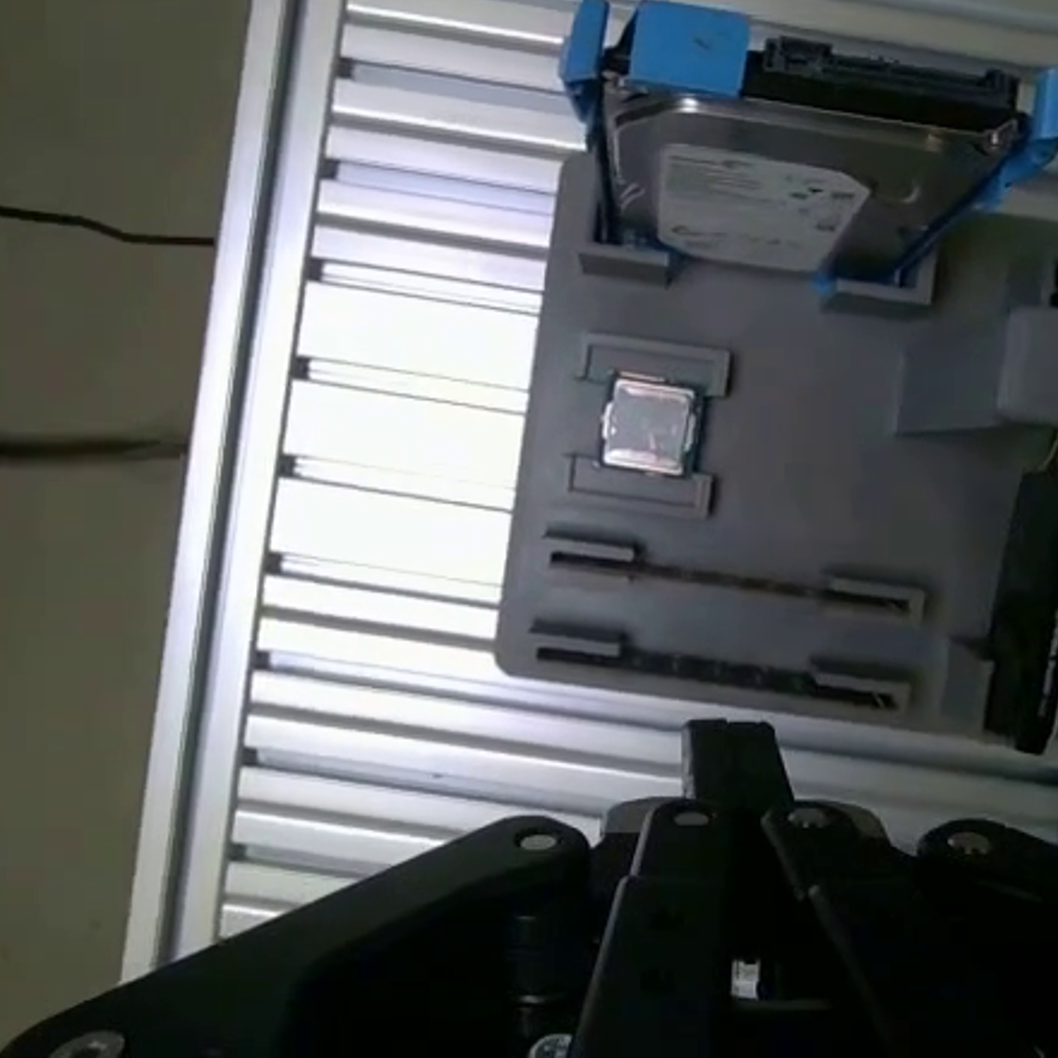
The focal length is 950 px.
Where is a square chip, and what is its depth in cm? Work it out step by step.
Position in the image: (651, 416)
Endpoints: (602, 418), (697, 433)
Size in pixels = sqrt((697 - 602)**2 + (433 - 418)**2) = 96 px
Real size ~ 3.6 cm
Depth = focal length * real size / size in pixels = 950 * 3.6 / 96 = 35.6 cm
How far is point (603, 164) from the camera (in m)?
0.275
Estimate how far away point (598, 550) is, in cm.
34.9
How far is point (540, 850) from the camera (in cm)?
10.6
